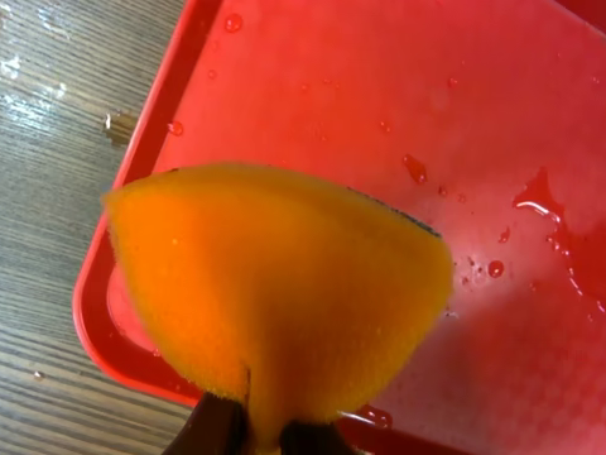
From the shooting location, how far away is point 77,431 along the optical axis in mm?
224

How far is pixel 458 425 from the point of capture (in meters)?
0.28

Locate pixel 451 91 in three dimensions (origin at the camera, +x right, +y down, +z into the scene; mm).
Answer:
(83, -76, 238)

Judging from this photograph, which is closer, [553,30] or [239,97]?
[239,97]

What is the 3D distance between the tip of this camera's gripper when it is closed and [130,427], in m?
0.18

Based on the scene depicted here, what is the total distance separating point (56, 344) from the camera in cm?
21.3

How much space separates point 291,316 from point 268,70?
6.70 inches

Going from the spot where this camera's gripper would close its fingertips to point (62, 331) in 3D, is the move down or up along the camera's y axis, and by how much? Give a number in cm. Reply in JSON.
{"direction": "down", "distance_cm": 2.3}

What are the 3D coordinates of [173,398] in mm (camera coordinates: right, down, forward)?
(-71, 94, 218)

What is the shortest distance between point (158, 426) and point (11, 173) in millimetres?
163

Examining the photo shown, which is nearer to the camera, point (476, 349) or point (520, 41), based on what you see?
point (520, 41)

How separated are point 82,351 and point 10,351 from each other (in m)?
0.04

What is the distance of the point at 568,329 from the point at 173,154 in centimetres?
27.6

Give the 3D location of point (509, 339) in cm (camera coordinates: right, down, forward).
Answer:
(13.3, 7.3, 27.8)

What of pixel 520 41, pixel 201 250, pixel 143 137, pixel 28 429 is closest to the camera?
pixel 201 250

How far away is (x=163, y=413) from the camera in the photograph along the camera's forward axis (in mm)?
234

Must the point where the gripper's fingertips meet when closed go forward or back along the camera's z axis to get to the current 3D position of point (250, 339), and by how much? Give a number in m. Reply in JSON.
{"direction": "back", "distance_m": 0.022}

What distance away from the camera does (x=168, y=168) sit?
209 mm

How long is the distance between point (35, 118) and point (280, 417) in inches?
7.88

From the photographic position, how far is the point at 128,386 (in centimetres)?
20.9

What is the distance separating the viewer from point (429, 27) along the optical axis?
0.751 ft

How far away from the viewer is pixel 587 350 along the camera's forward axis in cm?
29.4

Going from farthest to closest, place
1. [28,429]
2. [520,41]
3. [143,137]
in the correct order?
[520,41], [28,429], [143,137]

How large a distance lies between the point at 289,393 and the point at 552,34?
10.48 inches

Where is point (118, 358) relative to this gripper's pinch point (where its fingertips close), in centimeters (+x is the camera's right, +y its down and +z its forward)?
(-8.9, 3.6, 11.6)

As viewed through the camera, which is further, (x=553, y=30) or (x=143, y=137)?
(x=553, y=30)

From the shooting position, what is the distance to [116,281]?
0.21 meters
